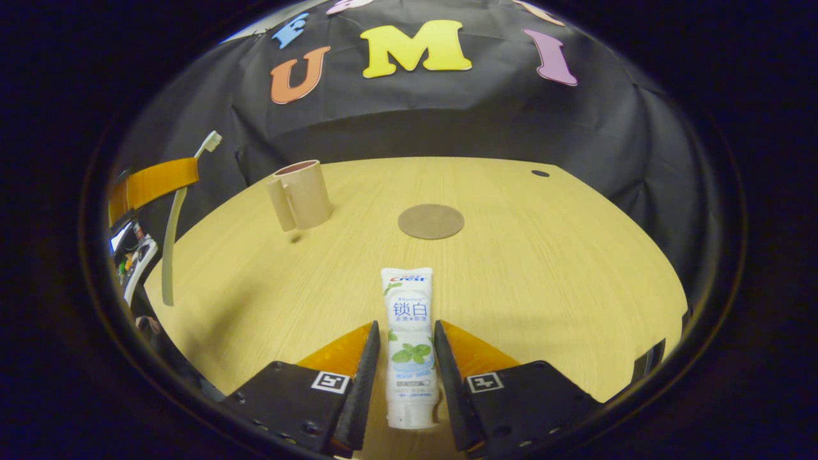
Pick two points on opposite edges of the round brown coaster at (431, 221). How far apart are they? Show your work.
Physical size ≈ 9.6 cm
Opposite edges: (398, 222), (464, 222)
Size in the image = 464 − 398 = 66 px
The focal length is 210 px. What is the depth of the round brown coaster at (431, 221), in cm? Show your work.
Distance from the camera = focal length × physical size / size in the image = 210 × 9.6 / 66 = 30.5 cm
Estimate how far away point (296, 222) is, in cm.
30.2
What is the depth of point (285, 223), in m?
0.26
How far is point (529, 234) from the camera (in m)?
0.26
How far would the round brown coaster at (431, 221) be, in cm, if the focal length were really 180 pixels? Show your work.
Distance from the camera = focal length × physical size / size in the image = 180 × 9.6 / 66 = 26.2 cm
